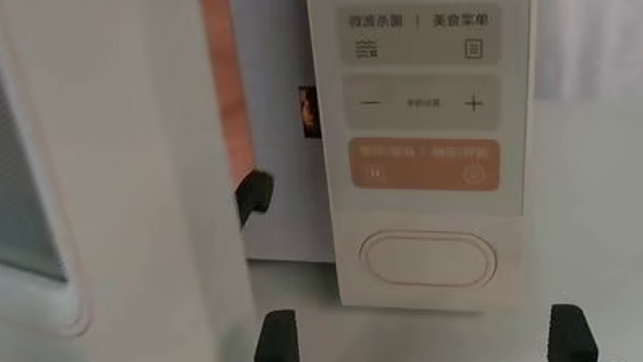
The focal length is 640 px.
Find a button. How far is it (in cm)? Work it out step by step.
Location: (427, 257)
Endpoints: (359, 256), (496, 261)
Span in pixels = sqrt((496 - 359)^2 + (261 - 256)^2) = 137 px
True span ≈ 5.8 cm
Distance from the camera = focal length * true span / span in pixels = 640 * 5.8 / 137 = 27.1 cm
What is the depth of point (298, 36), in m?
0.248
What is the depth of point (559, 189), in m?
0.385
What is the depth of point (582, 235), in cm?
34.3
